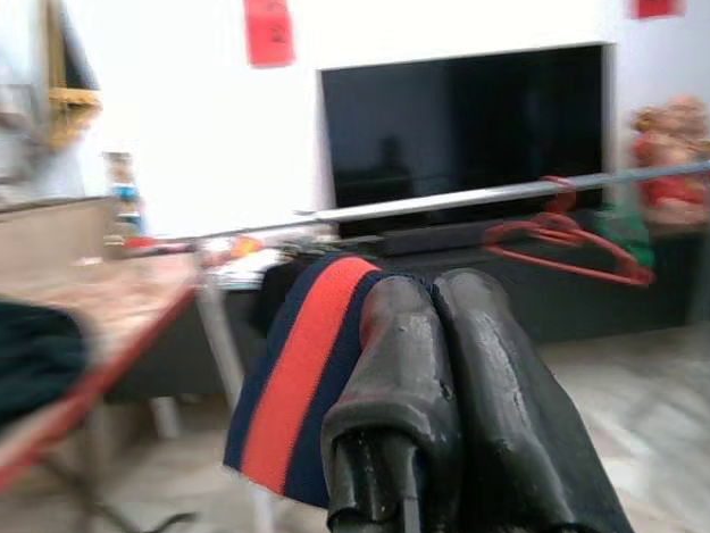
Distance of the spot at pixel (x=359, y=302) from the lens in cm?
11.2 centimetres.
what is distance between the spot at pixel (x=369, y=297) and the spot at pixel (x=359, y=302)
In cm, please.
1.5 centimetres.
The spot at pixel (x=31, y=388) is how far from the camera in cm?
47.2 centimetres.
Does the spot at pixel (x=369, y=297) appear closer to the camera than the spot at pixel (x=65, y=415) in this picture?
Yes.
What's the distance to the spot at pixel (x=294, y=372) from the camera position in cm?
10.8 centimetres.
